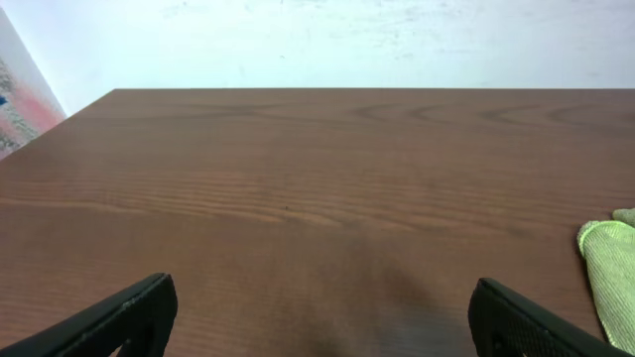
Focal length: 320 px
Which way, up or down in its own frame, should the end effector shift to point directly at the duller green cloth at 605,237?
In the gripper's frame, the vertical direction toward the duller green cloth at 605,237 is down.
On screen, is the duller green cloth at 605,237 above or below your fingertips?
In the photo, the duller green cloth at 605,237 is above the fingertips.
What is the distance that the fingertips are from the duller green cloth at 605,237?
The gap between the jaw tips and the duller green cloth at 605,237 is about 30.4 cm.
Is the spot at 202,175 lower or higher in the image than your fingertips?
The spot at 202,175 is higher in the image.
